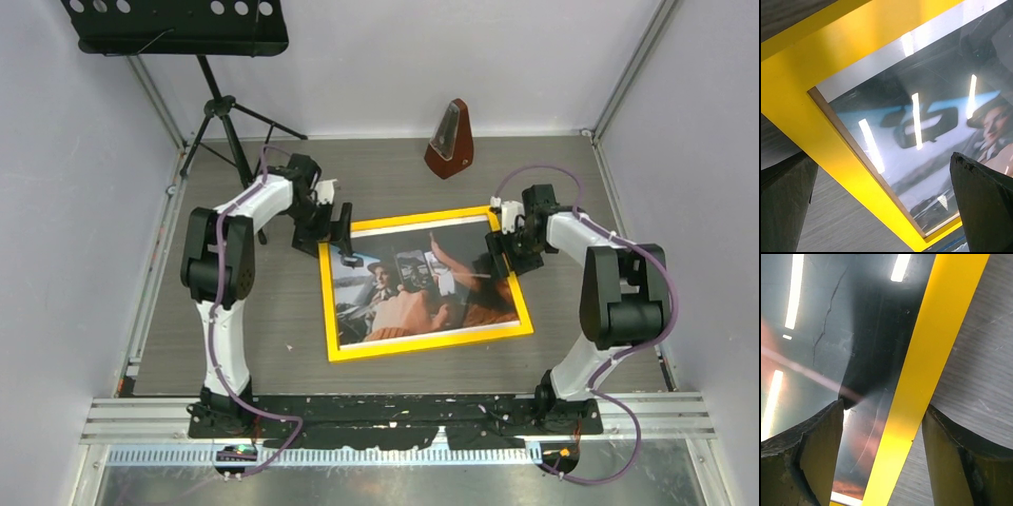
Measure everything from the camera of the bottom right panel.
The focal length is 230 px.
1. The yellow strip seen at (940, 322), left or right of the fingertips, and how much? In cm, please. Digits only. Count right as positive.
+2.8
